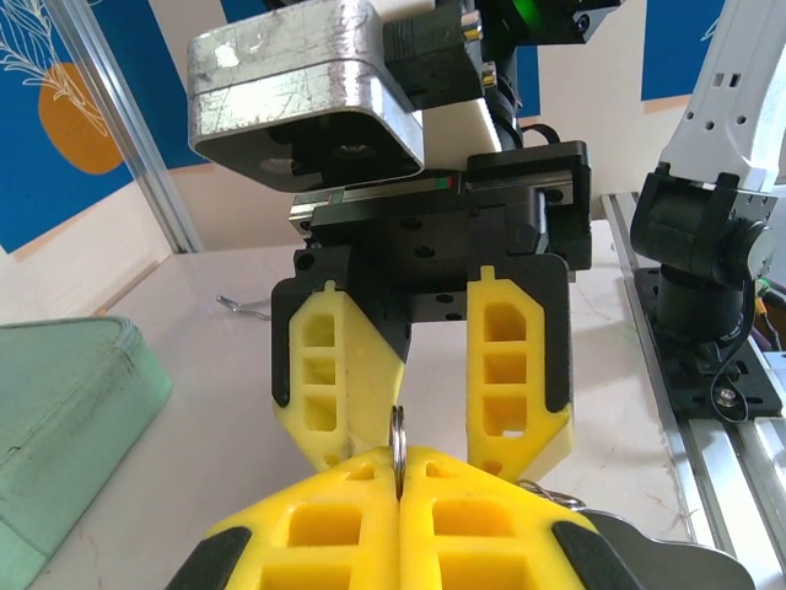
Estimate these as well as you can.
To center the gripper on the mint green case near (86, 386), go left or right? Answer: Hmm, left.
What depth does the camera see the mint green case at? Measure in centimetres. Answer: It's roughly 41.5 centimeters from the lens.
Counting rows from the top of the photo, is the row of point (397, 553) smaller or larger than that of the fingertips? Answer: The row number is larger for point (397, 553).
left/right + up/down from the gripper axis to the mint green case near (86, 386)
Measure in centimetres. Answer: It's 27.0 centimeters to the left and 18.0 centimeters down.
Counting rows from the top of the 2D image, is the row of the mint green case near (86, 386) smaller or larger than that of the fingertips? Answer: The row number is smaller for the mint green case near (86, 386).
